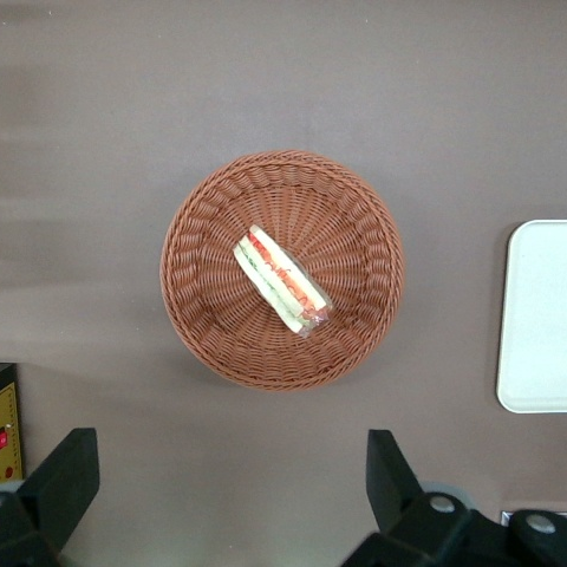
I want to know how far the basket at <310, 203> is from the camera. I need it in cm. 57.8 cm
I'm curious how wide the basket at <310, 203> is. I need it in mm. 291 mm
